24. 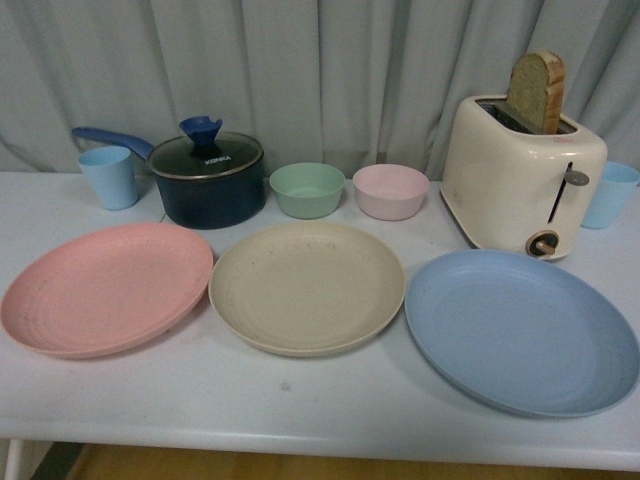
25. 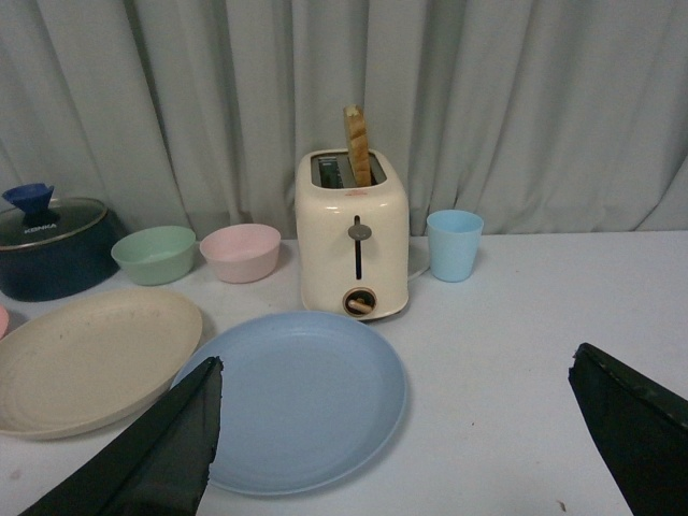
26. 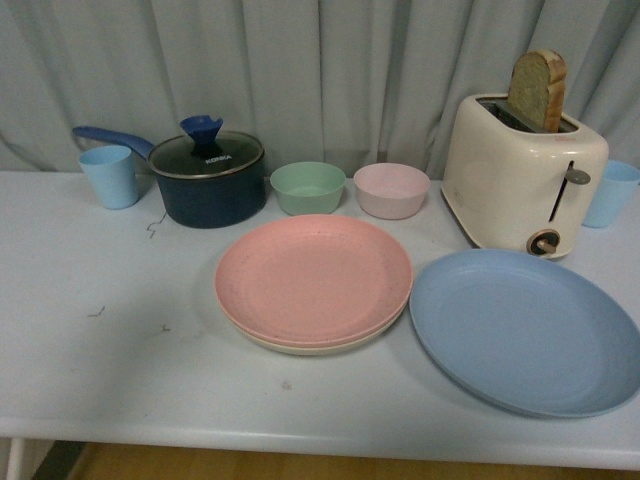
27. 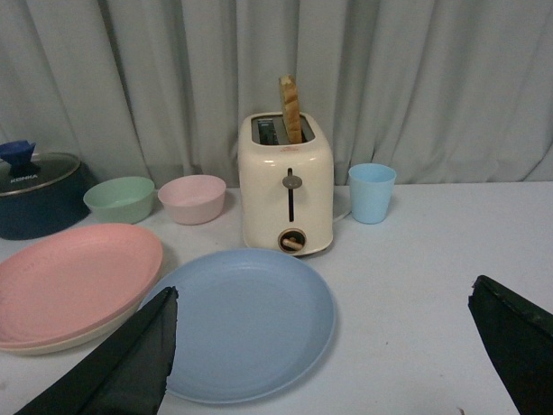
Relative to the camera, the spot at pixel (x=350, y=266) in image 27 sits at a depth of 20in.
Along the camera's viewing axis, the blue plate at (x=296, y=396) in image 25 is 17in out.
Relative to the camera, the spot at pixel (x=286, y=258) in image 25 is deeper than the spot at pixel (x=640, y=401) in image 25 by 23in.
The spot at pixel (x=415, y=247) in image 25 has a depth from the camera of 27in.
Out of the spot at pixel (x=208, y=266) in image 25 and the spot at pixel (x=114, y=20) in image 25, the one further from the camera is the spot at pixel (x=208, y=266) in image 25.
